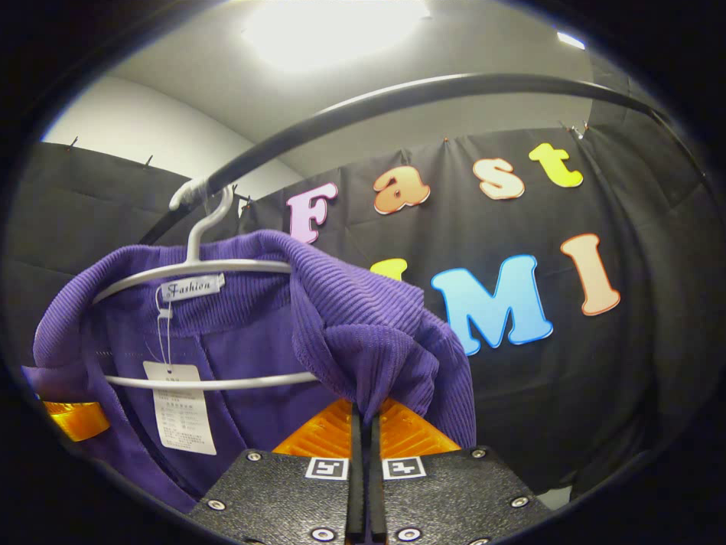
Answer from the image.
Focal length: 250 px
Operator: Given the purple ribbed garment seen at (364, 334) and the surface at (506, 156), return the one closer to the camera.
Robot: purple ribbed garment seen at (364, 334)
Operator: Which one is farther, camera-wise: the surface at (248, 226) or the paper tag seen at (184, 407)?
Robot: surface at (248, 226)
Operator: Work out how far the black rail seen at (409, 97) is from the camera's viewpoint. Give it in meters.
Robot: 0.100
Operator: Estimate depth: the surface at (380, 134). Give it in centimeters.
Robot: 212.3
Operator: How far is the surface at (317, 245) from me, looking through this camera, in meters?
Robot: 0.919
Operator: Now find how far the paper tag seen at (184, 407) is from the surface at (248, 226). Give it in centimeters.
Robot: 117.8
